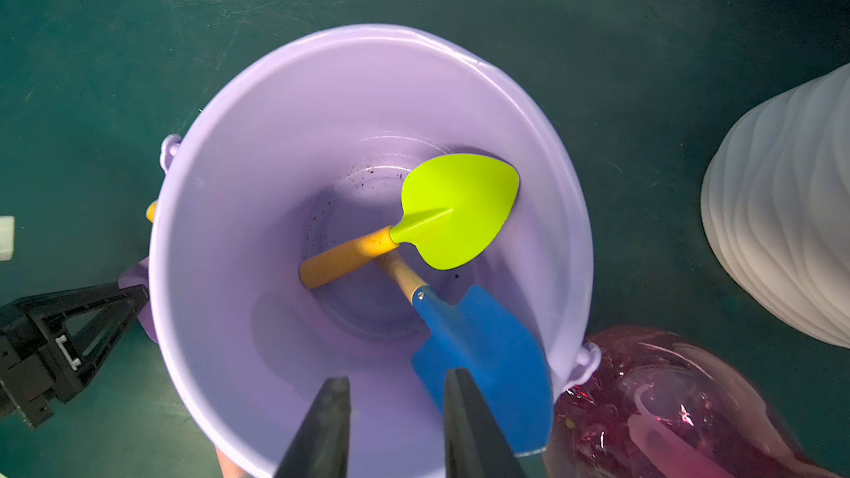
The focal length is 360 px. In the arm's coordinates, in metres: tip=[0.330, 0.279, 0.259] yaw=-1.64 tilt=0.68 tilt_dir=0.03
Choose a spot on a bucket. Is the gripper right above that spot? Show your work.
Bucket: at (295, 156)
Spot straight below the gripper: (401, 314)
Offset right in the image ≈ -0.075 m
Offset up in the image ≈ 0.110 m
Image right, in the arm's axes = (cos(yaw), sin(yaw)) = (cos(-1.64), sin(-1.64)) = (-0.069, -0.998)
Image up, in the arm's axes = (-sin(yaw), cos(yaw)) = (0.998, -0.069)
Move = offset right × image right + offset up × image up = -0.075 × (-0.069, -0.998) + 0.110 × (0.998, -0.069) = (0.115, 0.067) m
Goal = tip + move = (0.330, 0.279) + (0.115, 0.067) = (0.445, 0.346) m
Distance to move = √(0.115² + 0.067²) = 0.133 m
Lined up (within 0.02 m)? 0.133 ≥ 0.02, so no
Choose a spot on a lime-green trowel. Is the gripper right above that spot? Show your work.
Lime-green trowel: at (459, 192)
Spot straight below the gripper: (401, 314)
Offset right in the image ≈ 0.041 m
Offset up in the image ≈ 0.082 m
Image right, in the arm's axes = (cos(yaw), sin(yaw)) = (cos(-1.64), sin(-1.64)) = (-0.069, -0.998)
Image up, in the arm's axes = (-sin(yaw), cos(yaw)) = (0.998, -0.069)
Move = offset right × image right + offset up × image up = 0.041 × (-0.069, -0.998) + 0.082 × (0.998, -0.069) = (0.079, -0.047) m
Goal = tip + move = (0.330, 0.279) + (0.079, -0.047) = (0.409, 0.232) m
Distance to move = √(0.079² + (-0.047)²) = 0.092 m
Lined up (within 0.02 m)? 0.092 ≥ 0.02, so no
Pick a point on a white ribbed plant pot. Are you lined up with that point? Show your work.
White ribbed plant pot: at (797, 196)
Spot straight below the gripper: (401, 314)
Offset right in the image ≈ 0.258 m
Offset up in the image ≈ 0.080 m
Image right, in the arm's axes = (cos(yaw), sin(yaw)) = (cos(-1.64), sin(-1.64)) = (-0.069, -0.998)
Image up, in the arm's axes = (-sin(yaw), cos(yaw)) = (0.998, -0.069)
Move = offset right × image right + offset up × image up = 0.258 × (-0.069, -0.998) + 0.080 × (0.998, -0.069) = (0.062, -0.263) m
Goal = tip + move = (0.330, 0.279) + (0.062, -0.263) = (0.392, 0.016) m
Distance to move = √(0.062² + (-0.263)²) = 0.270 m
Lined up (within 0.02 m)? 0.270 ≥ 0.02, so no
